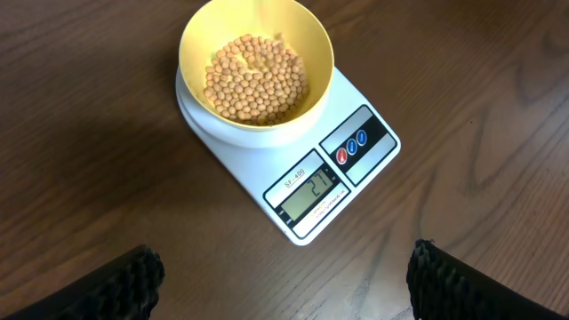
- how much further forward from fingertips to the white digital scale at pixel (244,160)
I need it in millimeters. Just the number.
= 164
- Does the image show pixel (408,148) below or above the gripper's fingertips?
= above
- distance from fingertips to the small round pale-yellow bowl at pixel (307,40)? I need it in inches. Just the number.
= 8.3
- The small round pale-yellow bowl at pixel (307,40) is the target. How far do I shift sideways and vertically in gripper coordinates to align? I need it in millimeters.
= right 18; up 56
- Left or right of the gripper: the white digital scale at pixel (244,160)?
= left
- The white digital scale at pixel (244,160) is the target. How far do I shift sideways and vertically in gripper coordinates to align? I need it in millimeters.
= left 37; down 43
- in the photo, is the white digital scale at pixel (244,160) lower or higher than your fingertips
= higher
